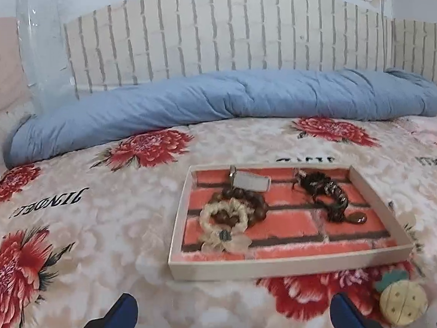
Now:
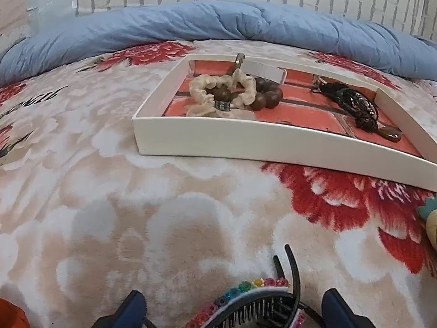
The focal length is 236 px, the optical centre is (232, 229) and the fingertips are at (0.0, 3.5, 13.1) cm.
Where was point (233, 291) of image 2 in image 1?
out of view
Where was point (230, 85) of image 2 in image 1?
[228, 210]
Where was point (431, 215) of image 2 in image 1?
[384, 291]
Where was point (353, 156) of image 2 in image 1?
[317, 265]
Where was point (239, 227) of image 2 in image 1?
out of view
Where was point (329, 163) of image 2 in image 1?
[302, 272]
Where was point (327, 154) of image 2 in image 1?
[300, 268]
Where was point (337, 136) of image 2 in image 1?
[306, 256]
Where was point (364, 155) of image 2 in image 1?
[325, 263]
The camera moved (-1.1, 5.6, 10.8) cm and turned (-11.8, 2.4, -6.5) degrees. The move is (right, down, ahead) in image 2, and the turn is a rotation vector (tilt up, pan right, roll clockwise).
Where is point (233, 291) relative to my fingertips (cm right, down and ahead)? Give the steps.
In image 1: out of view, so can't triangulate
Estimated depth: about 10.2 cm
Right of the camera = (x - centre x) * depth / focal length = (233 - 232) * 10.2 / 236 = 0.0 cm
Down from the camera = (y - centre y) * depth / focal length = (291 - 229) * 10.2 / 236 = 2.7 cm
From the fingertips = (right, down, depth) - fingertips = (0.0, 2.7, 10.2) - (0.0, 3.5, 13.1) = (0.0, -0.8, -2.9) cm
Between the fingers? maybe
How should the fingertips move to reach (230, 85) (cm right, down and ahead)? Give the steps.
In image 1: (228, 210)
Lens distortion: too large to triangulate
Estimated depth: about 21.2 cm
Right of the camera: about -0.2 cm
Down from the camera: about -15.0 cm
From the fingertips = (right, down, depth) - fingertips = (-0.2, -15.0, 21.2) - (0.0, 3.5, 13.1) = (-0.2, -18.5, 8.1) cm
Between the fingers? no
